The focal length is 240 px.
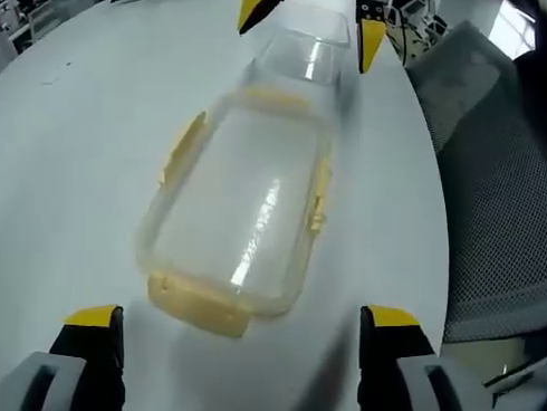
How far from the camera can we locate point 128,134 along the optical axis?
183 millimetres

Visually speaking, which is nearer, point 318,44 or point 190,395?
point 190,395

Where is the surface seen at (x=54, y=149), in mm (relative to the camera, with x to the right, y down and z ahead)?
(-232, -59, 165)

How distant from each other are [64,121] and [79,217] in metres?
0.152

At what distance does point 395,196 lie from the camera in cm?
18.6

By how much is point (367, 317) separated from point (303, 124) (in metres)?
0.171

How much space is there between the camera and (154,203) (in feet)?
0.510

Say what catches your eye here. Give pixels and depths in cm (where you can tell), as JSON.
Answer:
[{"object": "yellow latch", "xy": [197, 302], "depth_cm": 12.3}, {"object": "clear plastic food container", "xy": [236, 208]}]

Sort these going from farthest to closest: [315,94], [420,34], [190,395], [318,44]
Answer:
[420,34] → [318,44] → [315,94] → [190,395]

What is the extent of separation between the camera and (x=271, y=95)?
226 millimetres

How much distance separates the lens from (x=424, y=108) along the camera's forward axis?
30.7cm

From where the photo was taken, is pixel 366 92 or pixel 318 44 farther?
pixel 318 44

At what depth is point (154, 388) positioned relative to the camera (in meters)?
0.099

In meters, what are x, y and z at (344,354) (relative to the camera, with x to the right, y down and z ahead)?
(0.047, 0.095, 0.125)

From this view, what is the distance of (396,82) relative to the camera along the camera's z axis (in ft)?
0.958

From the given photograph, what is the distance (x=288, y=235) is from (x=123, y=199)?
126 mm

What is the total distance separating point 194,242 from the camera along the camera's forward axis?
5.79 inches

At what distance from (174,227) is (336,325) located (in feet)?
0.410
